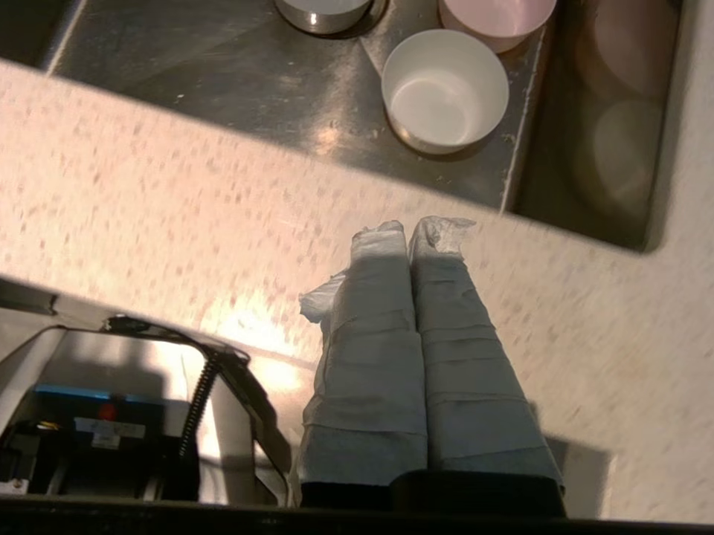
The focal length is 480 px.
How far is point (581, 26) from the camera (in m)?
0.454
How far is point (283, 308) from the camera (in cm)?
22.1
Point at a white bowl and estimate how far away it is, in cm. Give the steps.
Pixel: (444, 90)
Endpoints: (384, 106), (506, 73)
Size in pixels = √((506 - 384)² + (106 - 73)²) = 126 px
Real size ≈ 12.5 cm
Distance = focal length · real size / size in pixels = 480 · 12.5 / 126 = 47.6 cm
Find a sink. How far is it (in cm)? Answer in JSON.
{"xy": [238, 82], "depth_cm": 49.4}
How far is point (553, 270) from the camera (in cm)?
23.7
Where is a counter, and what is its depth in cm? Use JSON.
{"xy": [105, 186], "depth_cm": 22.5}
